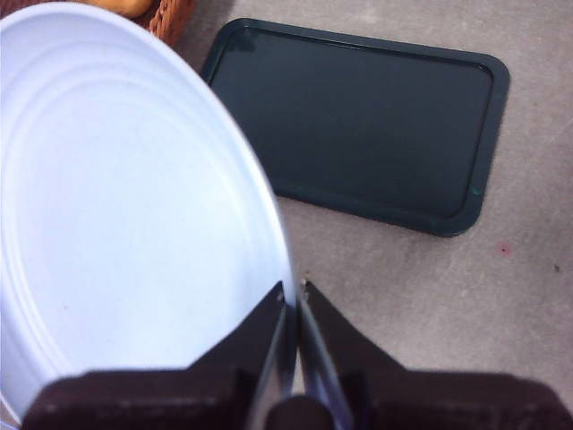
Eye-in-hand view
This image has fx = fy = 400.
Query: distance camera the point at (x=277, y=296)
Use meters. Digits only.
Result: 0.115
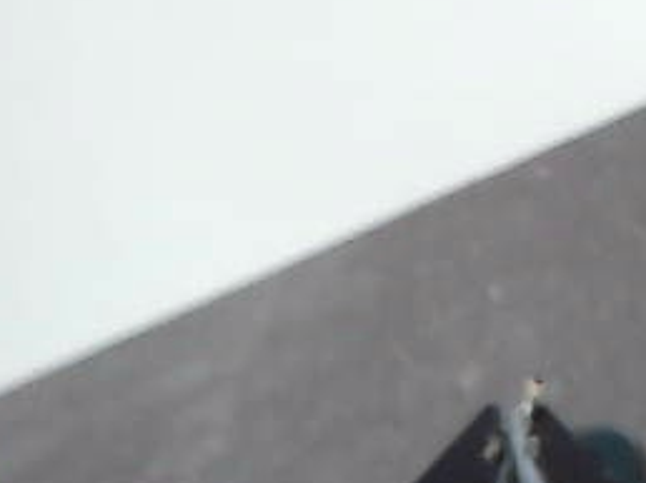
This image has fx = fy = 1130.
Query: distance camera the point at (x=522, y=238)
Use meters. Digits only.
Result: 0.655
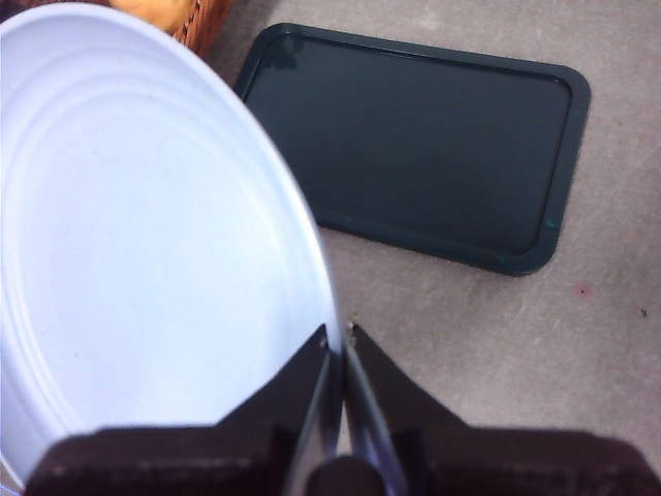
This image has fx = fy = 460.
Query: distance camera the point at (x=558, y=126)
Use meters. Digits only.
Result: 0.343
